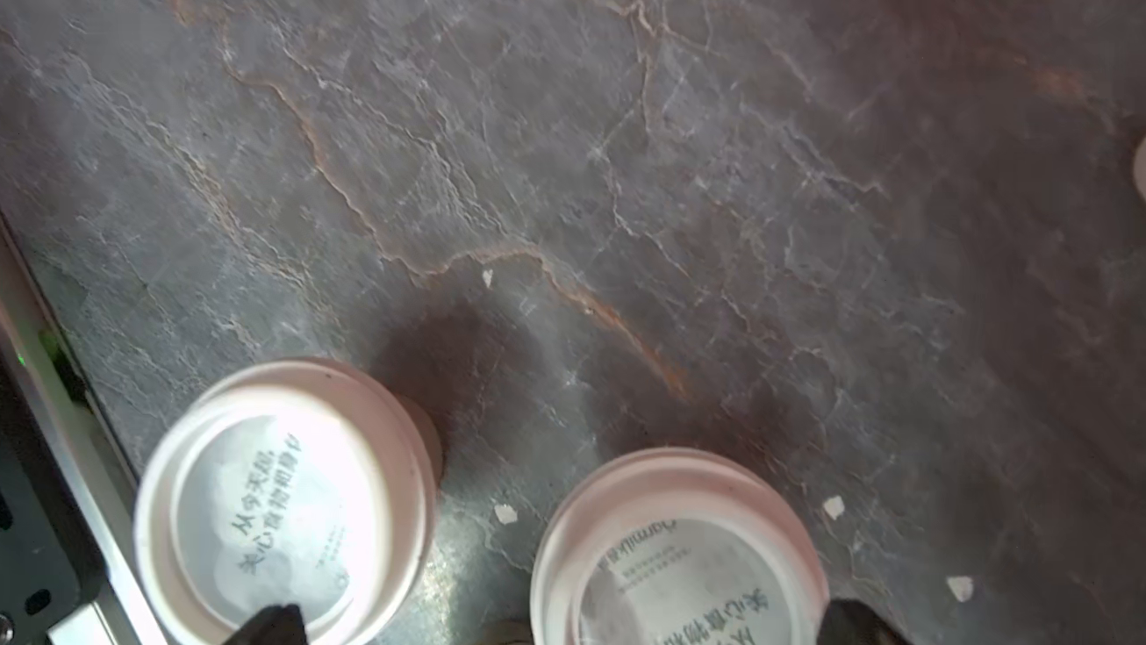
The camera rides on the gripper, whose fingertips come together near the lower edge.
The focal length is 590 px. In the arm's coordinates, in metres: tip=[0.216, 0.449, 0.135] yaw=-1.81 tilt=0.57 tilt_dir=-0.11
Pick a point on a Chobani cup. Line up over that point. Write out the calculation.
Chobani cup: pixel (286, 492)
Spot straight below the gripper: (570, 563)
Error right in the picture ≈ -0.075 m
Error up in the picture ≈ 0.011 m
Picture right, in the arm's axes = (cos(yaw), sin(yaw)) = (cos(-1.81), sin(-1.81)) = (-0.237, -0.972)
Picture up, in the arm's axes = (-sin(yaw), cos(yaw)) = (0.972, -0.237)
Move = error right × picture right + error up × picture up = -0.075 × (-0.237, -0.972) + 0.011 × (0.972, -0.237) = (0.028, 0.070) m
Goal = tip + move = (0.216, 0.449) + (0.028, 0.070) = (0.244, 0.519) m
Length of the move = √(0.028² + 0.070²) = 0.075 m
Lined up before moving (within 0.02 m)? 0.075 ≥ 0.02, so no
